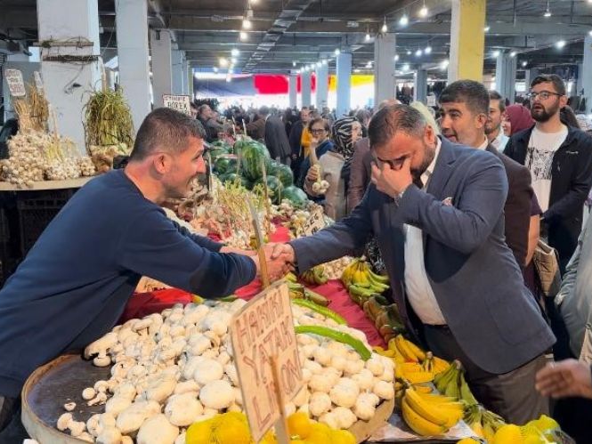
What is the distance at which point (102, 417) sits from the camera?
1704 millimetres

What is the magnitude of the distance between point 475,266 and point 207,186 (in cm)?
338

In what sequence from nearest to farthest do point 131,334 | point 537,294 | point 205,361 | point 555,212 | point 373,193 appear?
point 205,361 < point 131,334 < point 373,193 < point 537,294 < point 555,212

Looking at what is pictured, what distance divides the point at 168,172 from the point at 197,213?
274 cm

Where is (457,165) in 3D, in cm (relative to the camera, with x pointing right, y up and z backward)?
(62, 22, -242)

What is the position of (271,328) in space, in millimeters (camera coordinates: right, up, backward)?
(-55, -244, -1423)

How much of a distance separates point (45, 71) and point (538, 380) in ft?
21.0

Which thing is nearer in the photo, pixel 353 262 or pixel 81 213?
pixel 81 213

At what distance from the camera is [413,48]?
94.4 feet

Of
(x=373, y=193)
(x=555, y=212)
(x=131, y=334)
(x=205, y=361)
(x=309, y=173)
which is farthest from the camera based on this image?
(x=309, y=173)

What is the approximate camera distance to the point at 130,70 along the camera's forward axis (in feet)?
38.6

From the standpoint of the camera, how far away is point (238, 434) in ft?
5.07

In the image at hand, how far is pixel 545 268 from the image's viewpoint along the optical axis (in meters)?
3.57

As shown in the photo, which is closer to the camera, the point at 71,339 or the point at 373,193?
the point at 71,339

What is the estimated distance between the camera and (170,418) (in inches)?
65.0

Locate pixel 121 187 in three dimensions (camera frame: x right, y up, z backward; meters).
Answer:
(-0.60, 0.12, -2.16)

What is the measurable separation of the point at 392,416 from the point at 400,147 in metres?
0.96

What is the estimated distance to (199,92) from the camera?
42389mm

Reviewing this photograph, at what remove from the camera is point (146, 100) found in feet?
37.5

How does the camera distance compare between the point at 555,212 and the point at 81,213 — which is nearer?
the point at 81,213

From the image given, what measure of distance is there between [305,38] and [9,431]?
24.8 meters

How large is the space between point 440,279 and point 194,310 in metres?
0.94

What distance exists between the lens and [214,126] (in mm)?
13816
